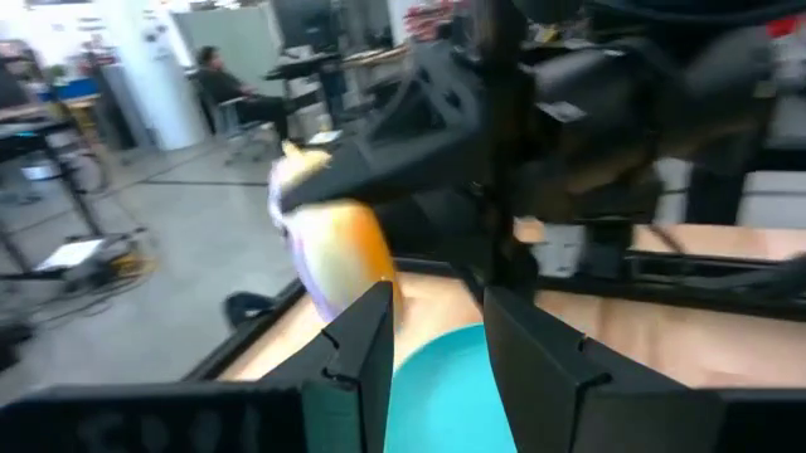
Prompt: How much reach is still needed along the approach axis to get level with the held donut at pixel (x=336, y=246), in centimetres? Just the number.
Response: 3.0

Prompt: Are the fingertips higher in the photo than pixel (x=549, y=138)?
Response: no

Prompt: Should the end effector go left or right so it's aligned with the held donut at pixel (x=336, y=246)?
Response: left

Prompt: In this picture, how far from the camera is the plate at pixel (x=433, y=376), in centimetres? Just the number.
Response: 38.0

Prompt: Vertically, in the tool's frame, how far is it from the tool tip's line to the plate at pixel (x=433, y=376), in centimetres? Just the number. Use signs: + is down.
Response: 20.3

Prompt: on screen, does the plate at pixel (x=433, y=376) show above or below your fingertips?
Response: below

